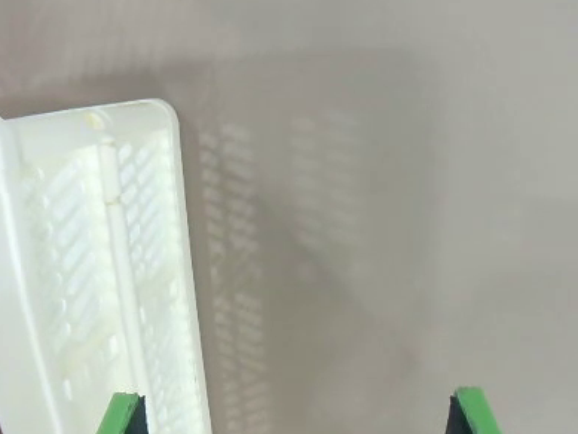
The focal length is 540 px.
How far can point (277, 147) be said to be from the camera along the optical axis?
317 millimetres

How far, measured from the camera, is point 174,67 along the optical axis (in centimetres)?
31.6

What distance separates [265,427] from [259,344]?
6.8 cm

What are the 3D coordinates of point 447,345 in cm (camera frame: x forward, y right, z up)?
(32.5, 10.2, -8.0)

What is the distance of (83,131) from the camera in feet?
0.74

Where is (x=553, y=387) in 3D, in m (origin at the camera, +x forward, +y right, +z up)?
(0.318, 0.178, -0.110)

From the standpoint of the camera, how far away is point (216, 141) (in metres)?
0.32

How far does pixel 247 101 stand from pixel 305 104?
3.4 centimetres

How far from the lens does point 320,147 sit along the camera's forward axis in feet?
1.02

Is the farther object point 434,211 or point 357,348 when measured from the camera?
point 357,348

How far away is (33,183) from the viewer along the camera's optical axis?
18.6cm

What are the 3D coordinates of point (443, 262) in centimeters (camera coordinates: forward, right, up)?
(31.4, 9.3, -2.6)

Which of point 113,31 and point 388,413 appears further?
point 388,413

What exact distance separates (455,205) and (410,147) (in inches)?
1.68

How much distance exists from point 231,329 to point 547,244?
0.21 meters

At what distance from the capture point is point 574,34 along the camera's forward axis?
0.27m

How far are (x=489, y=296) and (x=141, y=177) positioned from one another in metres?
0.21

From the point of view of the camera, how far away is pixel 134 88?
32.4 centimetres

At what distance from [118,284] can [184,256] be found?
0.280 feet

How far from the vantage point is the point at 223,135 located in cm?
32.0
